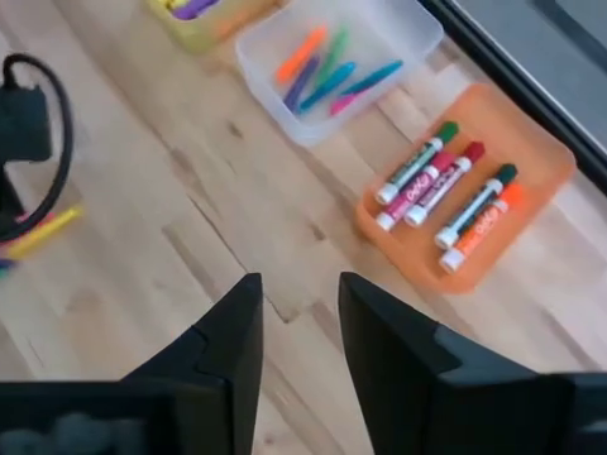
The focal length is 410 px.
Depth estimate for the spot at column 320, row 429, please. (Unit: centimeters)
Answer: Looks like 39.0 cm.
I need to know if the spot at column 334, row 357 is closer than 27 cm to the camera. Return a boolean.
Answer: false
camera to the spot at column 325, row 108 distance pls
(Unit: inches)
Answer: About 18.3 in from the camera.
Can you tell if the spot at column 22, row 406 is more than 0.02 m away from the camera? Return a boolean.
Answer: true
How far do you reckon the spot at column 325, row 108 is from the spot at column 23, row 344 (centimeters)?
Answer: Close to 39.5 cm.
